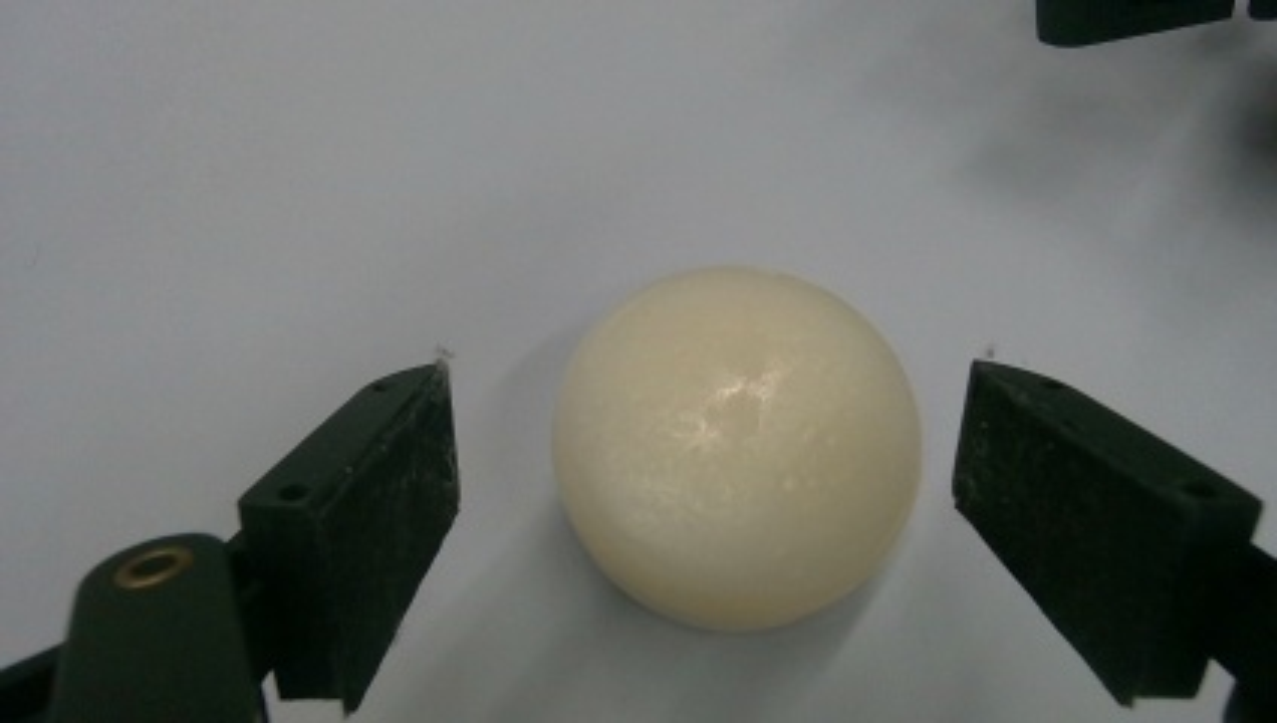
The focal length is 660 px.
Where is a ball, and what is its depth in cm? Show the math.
Location: (736, 447)
Edge pixels: (656, 285), (818, 609)
Size in pixels = √((818 - 656)² + (609 - 285)²) = 362 px
True size ≈ 6.4 cm
Distance from the camera = focal length · true size / size in pixels = 660 · 6.4 / 362 = 11.7 cm
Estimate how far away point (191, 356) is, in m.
0.157
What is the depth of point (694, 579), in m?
0.104
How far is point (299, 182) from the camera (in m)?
0.186
